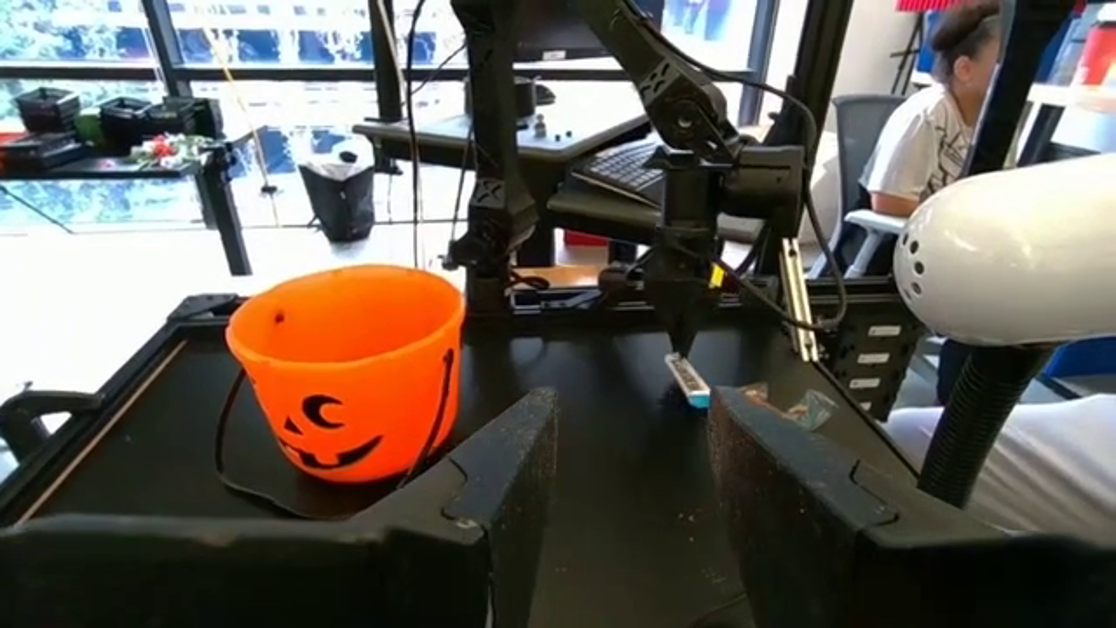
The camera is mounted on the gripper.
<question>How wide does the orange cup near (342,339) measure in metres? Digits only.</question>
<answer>0.146</answer>
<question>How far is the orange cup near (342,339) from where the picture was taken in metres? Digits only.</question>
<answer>0.527</answer>
